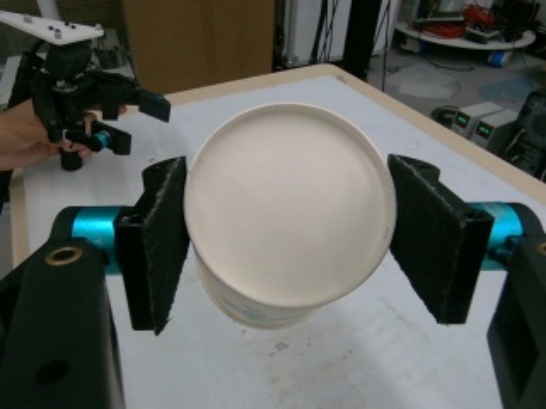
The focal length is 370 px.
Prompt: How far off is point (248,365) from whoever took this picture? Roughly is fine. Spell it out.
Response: two hundred sixty-seven millimetres

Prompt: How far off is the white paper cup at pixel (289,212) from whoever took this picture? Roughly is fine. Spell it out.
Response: ninety-eight millimetres

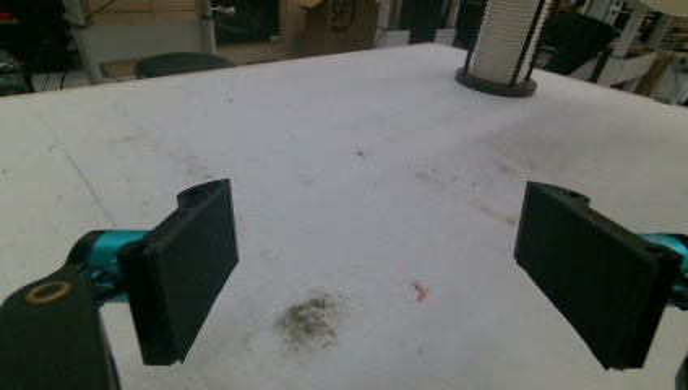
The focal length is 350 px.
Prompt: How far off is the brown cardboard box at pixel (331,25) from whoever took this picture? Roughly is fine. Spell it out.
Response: two thousand four hundred nineteen millimetres

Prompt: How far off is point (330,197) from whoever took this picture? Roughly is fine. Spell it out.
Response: two hundred twenty-six millimetres

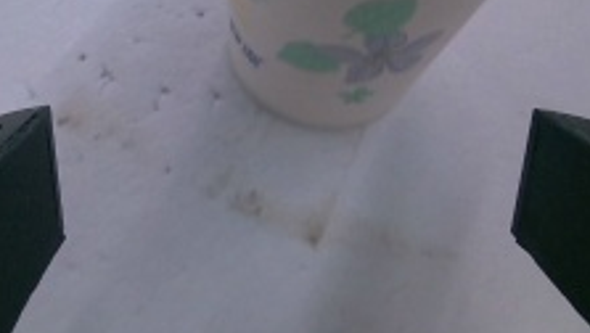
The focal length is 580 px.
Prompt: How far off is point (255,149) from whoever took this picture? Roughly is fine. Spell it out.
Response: one hundred fifty millimetres

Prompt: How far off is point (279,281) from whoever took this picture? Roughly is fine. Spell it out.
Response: one hundred thirty-seven millimetres

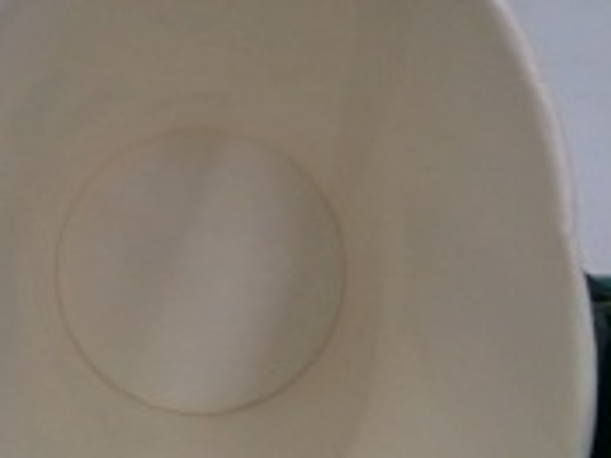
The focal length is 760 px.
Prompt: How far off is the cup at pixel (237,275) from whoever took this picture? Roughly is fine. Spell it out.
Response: one hundred ten millimetres

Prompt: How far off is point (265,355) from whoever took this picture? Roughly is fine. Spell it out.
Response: one hundred nine millimetres

